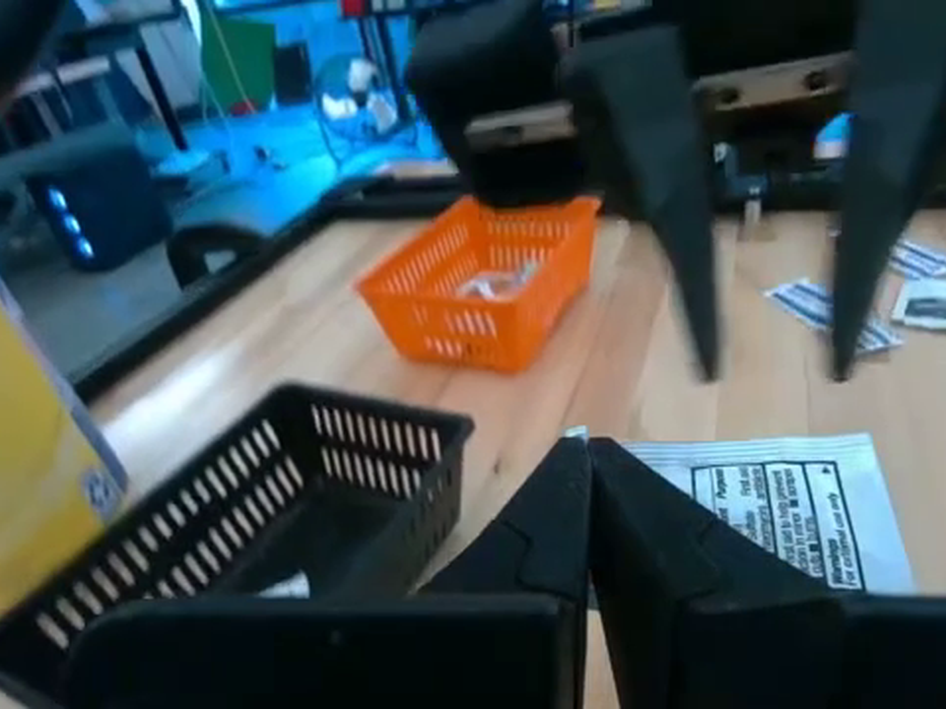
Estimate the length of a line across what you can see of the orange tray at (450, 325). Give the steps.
Physical span ≈ 15.9 cm
Edges: (357, 284), (586, 284)
Span in pixels = 586 − 357 = 229 px
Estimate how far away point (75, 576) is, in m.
0.23
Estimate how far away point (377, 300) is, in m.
0.39
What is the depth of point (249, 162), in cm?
417.0
